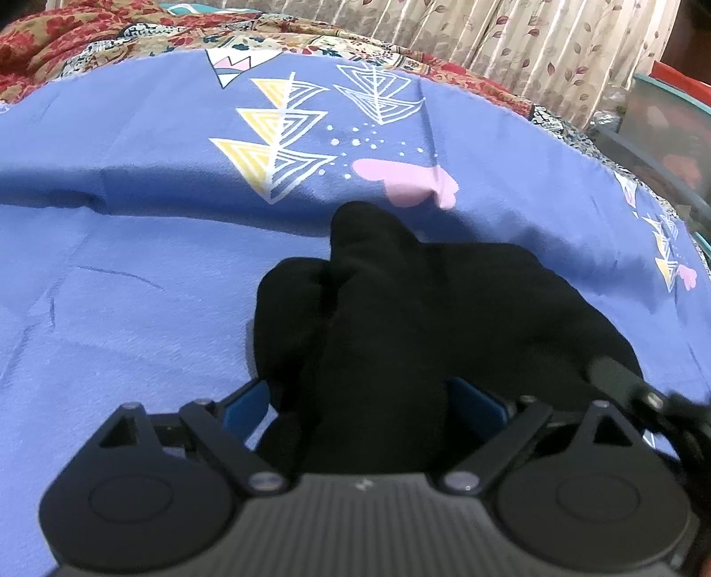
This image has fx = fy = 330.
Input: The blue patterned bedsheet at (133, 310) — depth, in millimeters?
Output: 149 mm
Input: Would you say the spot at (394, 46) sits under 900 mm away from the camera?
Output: Yes
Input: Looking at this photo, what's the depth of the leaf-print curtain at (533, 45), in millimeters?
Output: 699 mm
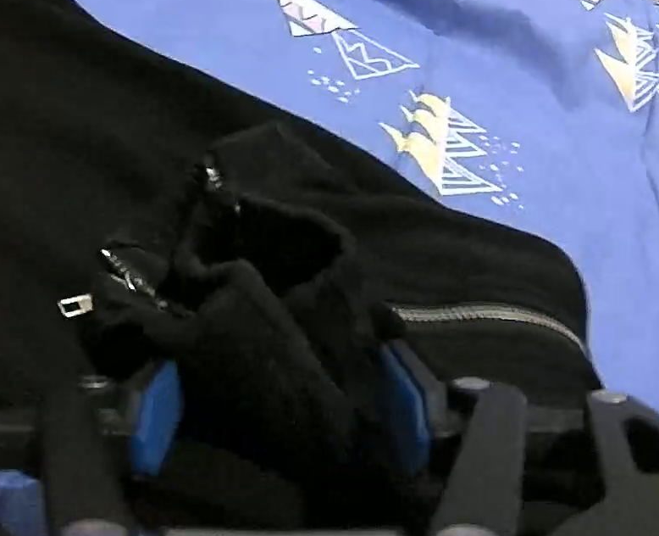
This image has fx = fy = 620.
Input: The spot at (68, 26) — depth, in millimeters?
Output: 231 mm
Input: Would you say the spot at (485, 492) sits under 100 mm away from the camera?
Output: Yes
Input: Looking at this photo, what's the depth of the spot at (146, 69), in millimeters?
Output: 224 mm
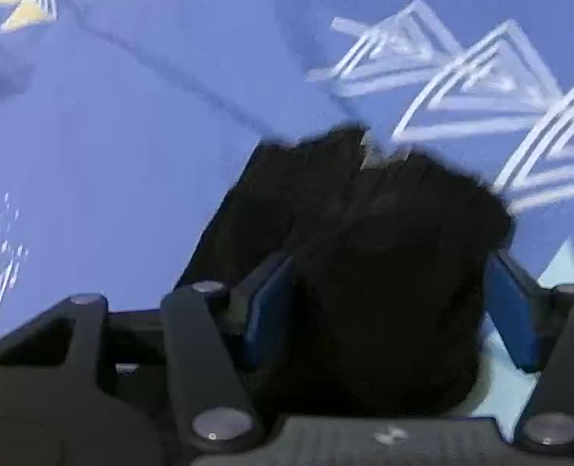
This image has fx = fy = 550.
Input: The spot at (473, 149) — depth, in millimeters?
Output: 229 mm
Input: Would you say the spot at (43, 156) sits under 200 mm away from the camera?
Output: No
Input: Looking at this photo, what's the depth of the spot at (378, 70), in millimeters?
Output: 284 mm
